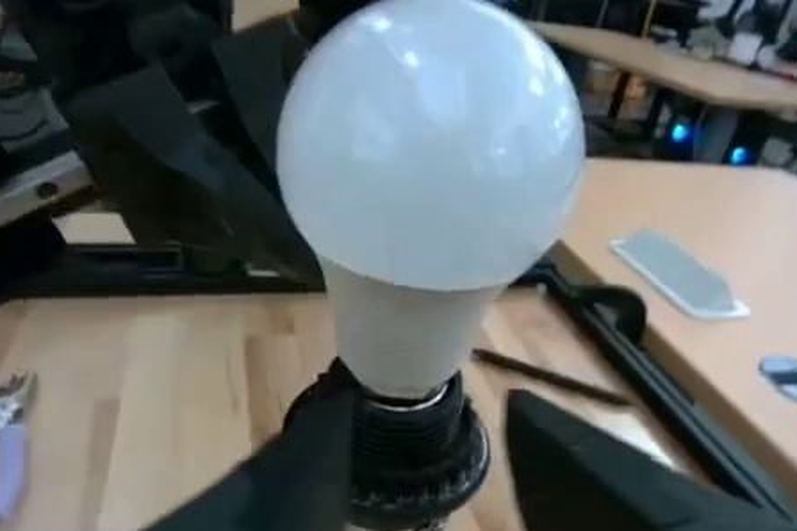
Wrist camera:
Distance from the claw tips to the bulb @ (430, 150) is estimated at 4.9cm.
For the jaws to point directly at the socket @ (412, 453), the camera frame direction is down.
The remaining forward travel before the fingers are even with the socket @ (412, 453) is 2.0cm.
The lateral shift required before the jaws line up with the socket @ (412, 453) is 0.5cm left.
